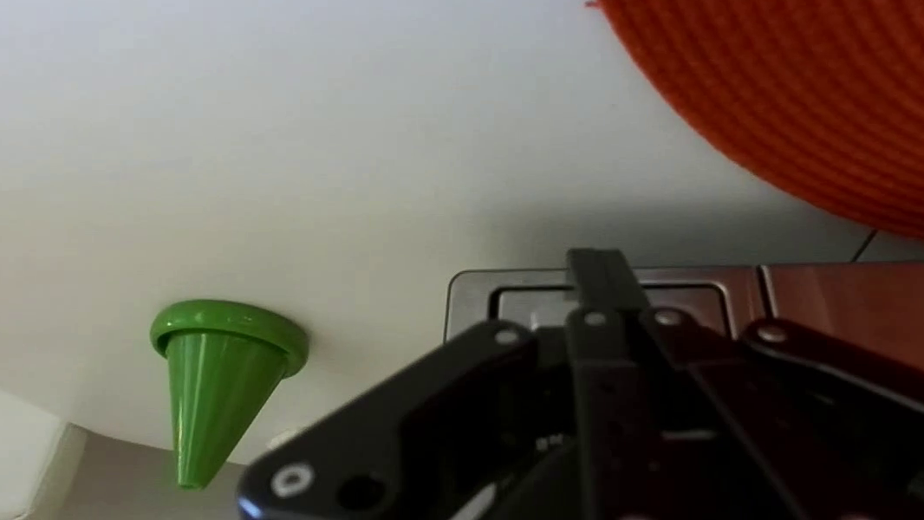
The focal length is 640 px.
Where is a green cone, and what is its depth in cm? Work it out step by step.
Position in the image: (231, 345)
Edges: (150, 335), (253, 418)
Size in pixels = sqrt((253 - 150)**2 + (418 - 335)**2) = 132 px
True size ~ 5.9 cm
Distance from the camera = focal length * true size / size in pixels = 640 * 5.9 / 132 = 28.6 cm
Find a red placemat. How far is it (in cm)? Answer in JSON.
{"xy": [821, 16], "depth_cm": 13.8}
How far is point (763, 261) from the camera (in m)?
0.225
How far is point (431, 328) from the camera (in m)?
0.289
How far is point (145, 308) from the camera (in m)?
0.284
